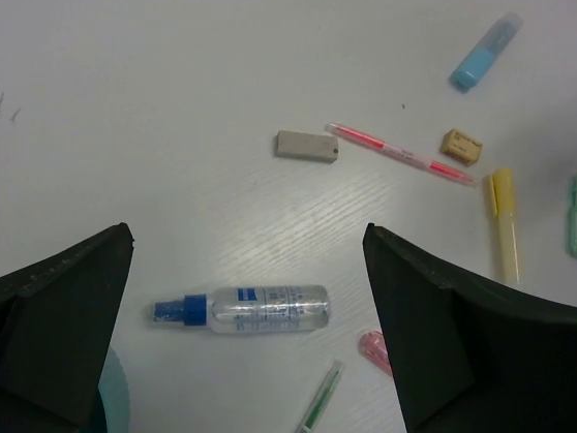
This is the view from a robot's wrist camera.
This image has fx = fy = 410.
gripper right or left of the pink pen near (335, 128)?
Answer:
Left
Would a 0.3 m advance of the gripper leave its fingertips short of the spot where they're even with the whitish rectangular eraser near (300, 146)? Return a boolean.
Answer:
False
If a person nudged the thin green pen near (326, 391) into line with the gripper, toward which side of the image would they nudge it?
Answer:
Left
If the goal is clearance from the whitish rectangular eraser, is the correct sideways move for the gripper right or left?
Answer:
Left
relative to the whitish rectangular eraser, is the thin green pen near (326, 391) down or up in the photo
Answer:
Down
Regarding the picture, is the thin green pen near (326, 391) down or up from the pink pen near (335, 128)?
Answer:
Down
